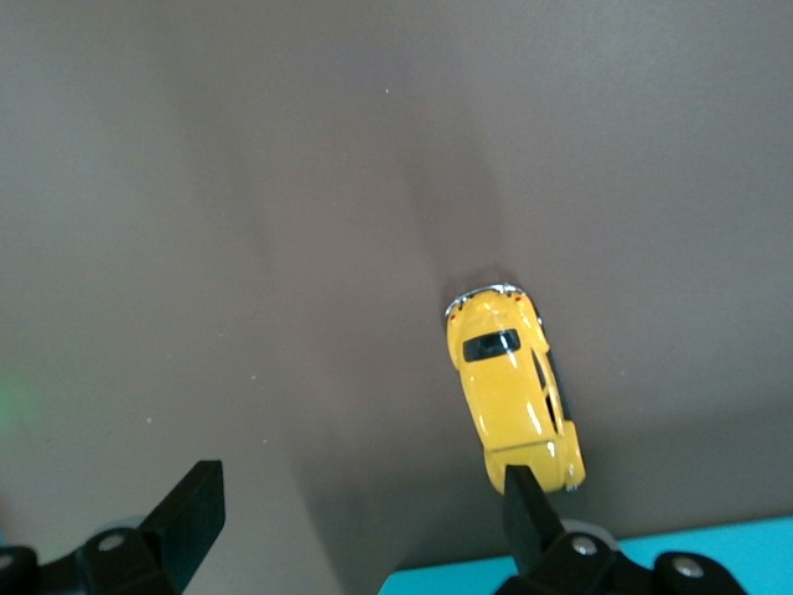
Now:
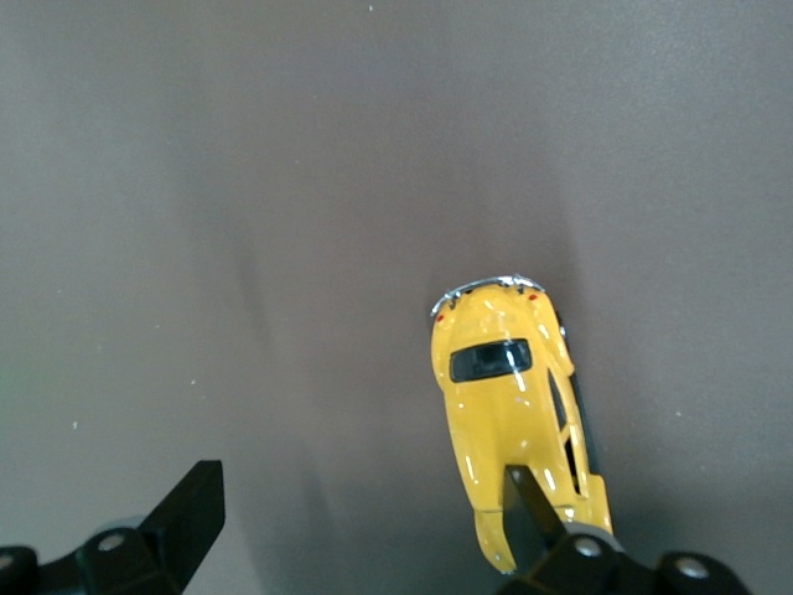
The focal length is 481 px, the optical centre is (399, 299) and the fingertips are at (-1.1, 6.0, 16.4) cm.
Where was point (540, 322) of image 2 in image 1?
[524, 316]
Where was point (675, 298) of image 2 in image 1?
[616, 292]
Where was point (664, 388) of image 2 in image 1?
[612, 356]
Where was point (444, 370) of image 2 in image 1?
[458, 354]
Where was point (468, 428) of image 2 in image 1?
[478, 394]
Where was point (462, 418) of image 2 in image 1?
[474, 387]
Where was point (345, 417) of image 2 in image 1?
[380, 391]
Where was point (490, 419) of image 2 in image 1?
[493, 387]
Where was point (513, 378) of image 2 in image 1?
[507, 357]
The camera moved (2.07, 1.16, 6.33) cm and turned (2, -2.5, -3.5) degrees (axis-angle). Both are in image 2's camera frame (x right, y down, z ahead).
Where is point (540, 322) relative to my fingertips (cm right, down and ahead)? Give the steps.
Match in image 1: (524, 316)
Lens distortion: small, but the point shifts too little to triangulate reliably
Depth ≈ 15.8 cm
Right of the camera = (x - centre x) × depth / focal length = (540 - 399) × 15.8 / 481 = 4.6 cm
Down from the camera = (y - centre y) × depth / focal length = (322 - 299) × 15.8 / 481 = 0.8 cm
From the fingertips = (right, down, depth) - fingertips = (4.6, 0.8, 15.8) - (-1.1, 6.0, 16.4) = (5.7, -5.2, -0.6) cm
If I closed now, would that point be between the fingertips? no
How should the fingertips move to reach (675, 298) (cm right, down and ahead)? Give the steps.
Match in image 1: (616, 292)
Lens distortion: small
Corrected for the turn = (616, 292) rotated by (-2, 2.5, 3.5) degrees = (641, 323)
Disparity in x = 641 - 675 = -34 px
Pixels from centre = 641 - 399 = 242 px
Depth = (focal length × move right - pixels from centre × move ahead) / disparity = (481 × 2.07 - 242 × 6.33) / (-34) = (995.67 - 1531.86) / (-34) = -536.19 / (-34) = 15.8 cm
Right of the camera = (x - centre x) × depth / focal length = (675 - 399) × 15.8 / 481 = 9.1 cm
Down from the camera = (y - centre y) × depth / focal length = (298 - 299) × 15.8 / 481 = 0.0 cm
From the fingertips = (right, down, depth) - fingertips = (9.1, 0.0, 15.8) - (-1.1, 6.0, 16.4) = (10.2, -6.0, -0.6) cm
If I closed now, would that point be between the fingertips? no
